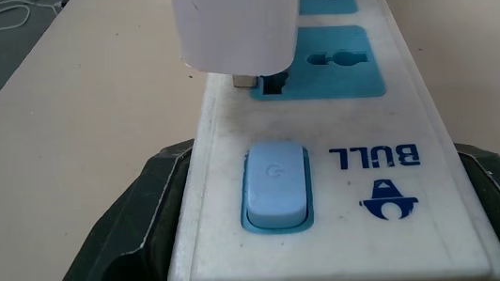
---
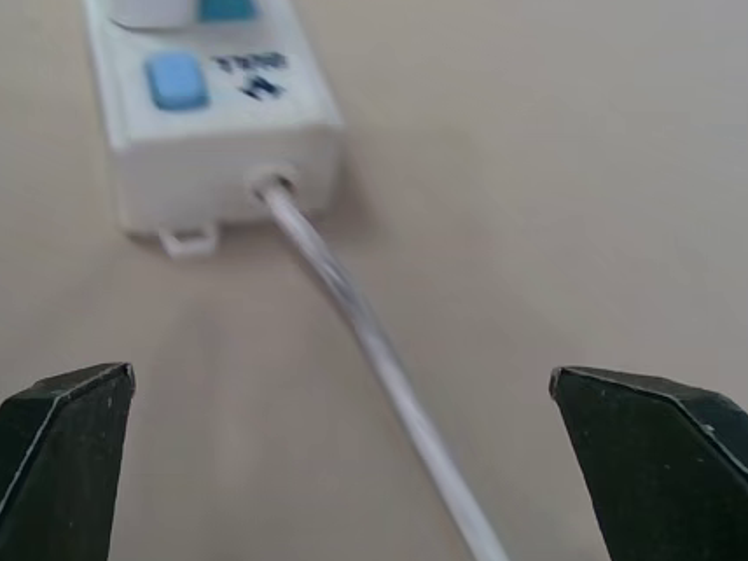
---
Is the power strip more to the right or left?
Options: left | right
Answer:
left
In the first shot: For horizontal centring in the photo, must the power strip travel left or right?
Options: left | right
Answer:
left
